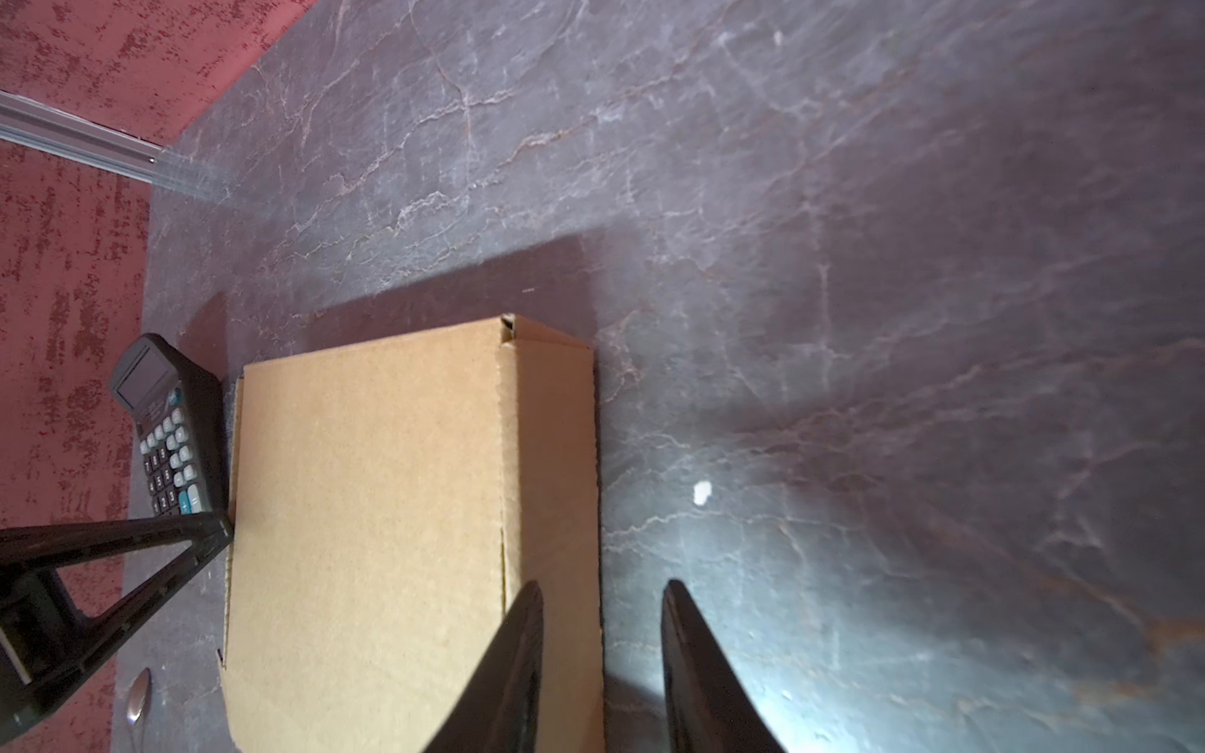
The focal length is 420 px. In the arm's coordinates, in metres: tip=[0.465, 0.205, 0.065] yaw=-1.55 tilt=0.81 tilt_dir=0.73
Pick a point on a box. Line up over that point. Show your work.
Box: pixel (416, 474)
Where the gripper would land: (677, 550)
Offset right in the picture ≈ -0.072 m
Offset up in the picture ≈ 0.021 m
Picture right, in the arm's axes = (cos(yaw), sin(yaw)) = (cos(-1.55), sin(-1.55)) = (0.021, -1.000)
Picture up, in the arm's axes = (-sin(yaw), cos(yaw)) = (1.000, 0.021)
Move = offset right × picture right + offset up × picture up = -0.072 × (0.021, -1.000) + 0.021 × (1.000, 0.021) = (0.019, 0.072) m
New position = tip + move = (0.465, 0.205) + (0.019, 0.072) = (0.484, 0.277) m
Distance to move = √(0.019² + 0.072²) = 0.074 m
Lined up before the move (within 0.02 m)? 0.074 ≥ 0.02, so no
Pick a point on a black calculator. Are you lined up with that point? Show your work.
Black calculator: pixel (169, 393)
Where the gripper would land: (677, 550)
Offset right in the picture ≈ -0.400 m
Offset up in the picture ≈ 0.057 m
Picture right, in the arm's axes = (cos(yaw), sin(yaw)) = (cos(-1.55), sin(-1.55)) = (0.021, -1.000)
Picture up, in the arm's axes = (-sin(yaw), cos(yaw)) = (1.000, 0.021)
Move = offset right × picture right + offset up × picture up = -0.400 × (0.021, -1.000) + 0.057 × (1.000, 0.021) = (0.049, 0.401) m
New position = tip + move = (0.465, 0.205) + (0.049, 0.401) = (0.514, 0.606) m
Distance to move = √(0.049² + 0.401²) = 0.404 m
Lined up (within 0.02 m)? 0.404 ≥ 0.02, so no
